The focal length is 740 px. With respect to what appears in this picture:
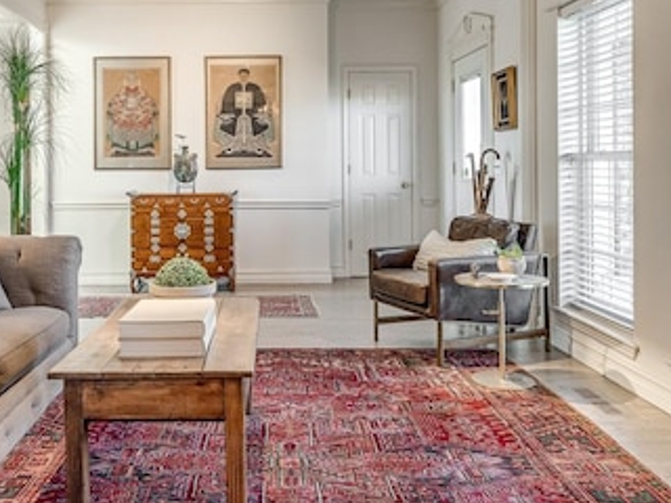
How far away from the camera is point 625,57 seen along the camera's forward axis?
391 cm

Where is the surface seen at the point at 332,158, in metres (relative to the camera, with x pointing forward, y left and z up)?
(7.55, 0.04, 0.97)

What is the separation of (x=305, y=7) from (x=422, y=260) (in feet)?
10.7

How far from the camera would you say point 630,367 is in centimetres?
397

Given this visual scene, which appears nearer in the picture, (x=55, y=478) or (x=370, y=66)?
(x=55, y=478)

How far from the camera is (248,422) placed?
332 centimetres

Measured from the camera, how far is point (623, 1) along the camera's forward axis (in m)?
3.89

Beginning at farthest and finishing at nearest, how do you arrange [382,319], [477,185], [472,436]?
[477,185] → [382,319] → [472,436]

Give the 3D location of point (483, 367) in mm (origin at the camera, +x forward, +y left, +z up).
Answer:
(4327, -806, -631)

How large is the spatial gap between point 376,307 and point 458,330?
70 centimetres

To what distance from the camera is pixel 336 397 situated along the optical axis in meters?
3.72

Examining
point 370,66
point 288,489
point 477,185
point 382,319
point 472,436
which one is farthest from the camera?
point 370,66

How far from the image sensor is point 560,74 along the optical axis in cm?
464

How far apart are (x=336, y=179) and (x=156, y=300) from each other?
499cm

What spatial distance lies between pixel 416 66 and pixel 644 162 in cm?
422

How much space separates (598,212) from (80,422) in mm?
3180

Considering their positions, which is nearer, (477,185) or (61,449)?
(61,449)

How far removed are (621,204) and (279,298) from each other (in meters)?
3.20

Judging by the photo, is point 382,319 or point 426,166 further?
point 426,166

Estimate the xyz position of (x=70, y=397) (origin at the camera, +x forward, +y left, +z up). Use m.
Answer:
(2.24, 0.81, -0.44)

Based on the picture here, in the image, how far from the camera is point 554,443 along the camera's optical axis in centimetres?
320

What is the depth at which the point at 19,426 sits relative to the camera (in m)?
3.04

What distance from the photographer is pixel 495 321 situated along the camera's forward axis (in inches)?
177
